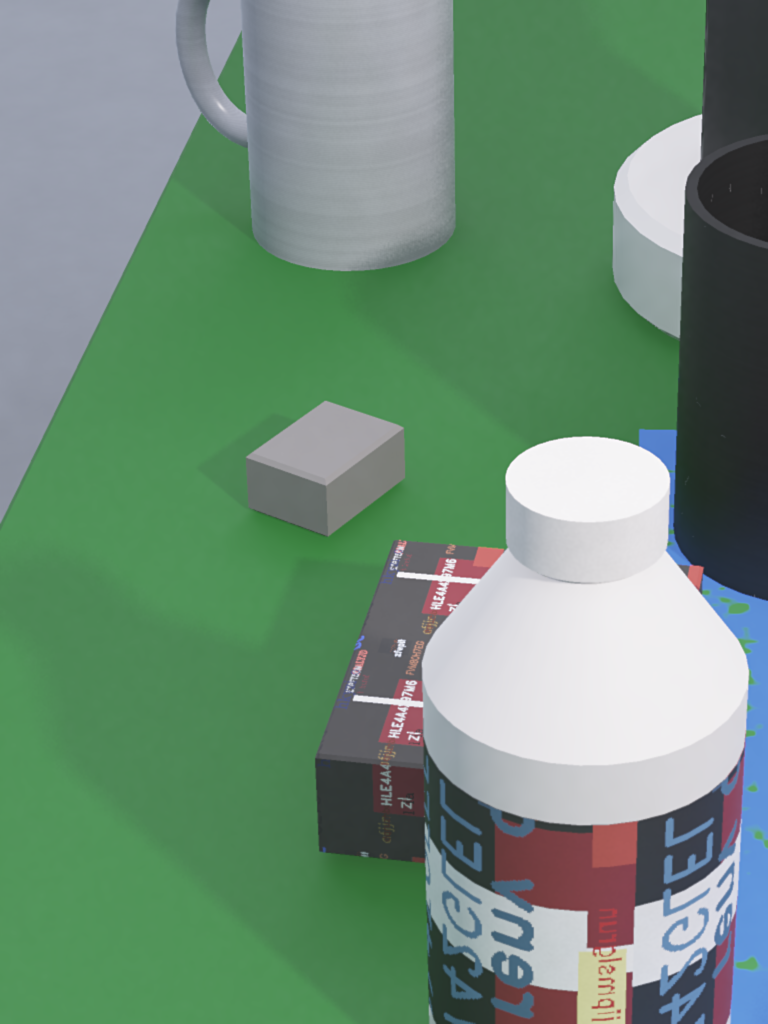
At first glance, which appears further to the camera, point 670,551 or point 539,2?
point 539,2

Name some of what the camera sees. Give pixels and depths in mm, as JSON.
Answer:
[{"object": "bottle", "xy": [583, 763], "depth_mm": 529}]

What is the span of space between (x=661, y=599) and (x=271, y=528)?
0.263m

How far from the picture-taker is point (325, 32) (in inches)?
34.26

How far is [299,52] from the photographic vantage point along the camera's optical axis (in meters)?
0.876

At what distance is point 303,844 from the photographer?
668 mm

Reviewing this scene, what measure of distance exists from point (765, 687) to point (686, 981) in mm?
160

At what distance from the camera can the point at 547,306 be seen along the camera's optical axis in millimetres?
889

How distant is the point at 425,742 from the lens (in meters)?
0.559

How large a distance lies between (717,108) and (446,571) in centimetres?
21.4

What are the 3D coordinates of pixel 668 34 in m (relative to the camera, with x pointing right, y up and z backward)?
(0.105, 0.176, -1.067)

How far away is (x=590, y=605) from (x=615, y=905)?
6.0 centimetres

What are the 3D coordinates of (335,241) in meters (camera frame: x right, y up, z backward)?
(-0.015, 0.085, -0.907)

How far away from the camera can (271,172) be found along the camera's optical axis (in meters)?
0.906

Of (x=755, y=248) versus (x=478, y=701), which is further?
(x=755, y=248)

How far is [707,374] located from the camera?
2.384ft

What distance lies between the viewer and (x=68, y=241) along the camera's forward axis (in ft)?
7.847

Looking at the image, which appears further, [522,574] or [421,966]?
[421,966]
